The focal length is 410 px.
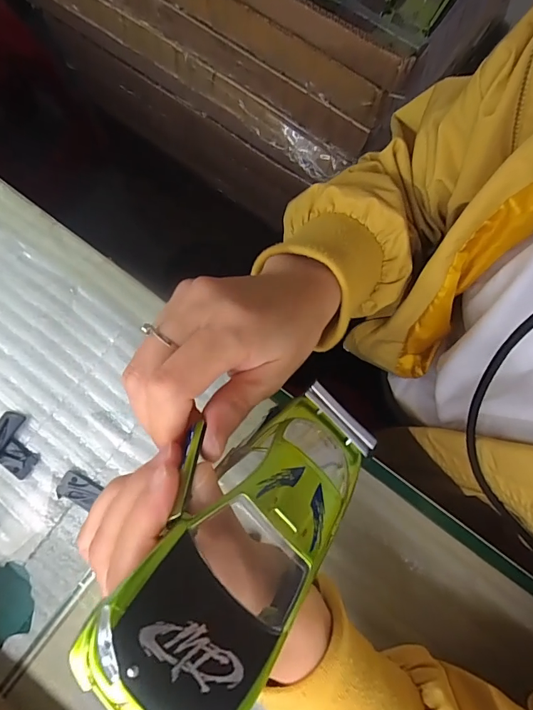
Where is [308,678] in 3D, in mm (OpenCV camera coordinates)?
(17, 132, 177)

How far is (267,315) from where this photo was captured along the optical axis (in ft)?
0.567

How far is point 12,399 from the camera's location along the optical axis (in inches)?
11.72

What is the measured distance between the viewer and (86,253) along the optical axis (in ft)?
1.065

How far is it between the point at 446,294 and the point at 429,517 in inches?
6.24

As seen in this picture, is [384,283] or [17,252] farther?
[17,252]

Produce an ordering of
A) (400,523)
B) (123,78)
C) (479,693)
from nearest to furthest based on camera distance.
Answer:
1. (479,693)
2. (400,523)
3. (123,78)

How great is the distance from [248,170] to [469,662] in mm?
652

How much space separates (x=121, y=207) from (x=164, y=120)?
0.540m

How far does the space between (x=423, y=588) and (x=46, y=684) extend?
250mm

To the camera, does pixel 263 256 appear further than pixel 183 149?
No

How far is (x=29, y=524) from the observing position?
0.282m

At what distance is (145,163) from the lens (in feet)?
3.728

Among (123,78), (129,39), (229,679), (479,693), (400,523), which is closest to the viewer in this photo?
(229,679)

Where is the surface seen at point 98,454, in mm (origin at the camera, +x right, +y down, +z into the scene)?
(-118, 69, 292)

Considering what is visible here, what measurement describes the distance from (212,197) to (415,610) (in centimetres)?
110.2

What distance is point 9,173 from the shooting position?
1.033 m

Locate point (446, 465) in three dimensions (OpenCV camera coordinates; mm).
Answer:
(148, 89, 346)

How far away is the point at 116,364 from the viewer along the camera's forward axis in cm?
30.5

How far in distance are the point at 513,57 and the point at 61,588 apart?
0.416 metres

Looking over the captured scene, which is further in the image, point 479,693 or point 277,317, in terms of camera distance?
point 479,693

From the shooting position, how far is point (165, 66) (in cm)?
55.8

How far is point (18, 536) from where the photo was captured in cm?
28.1
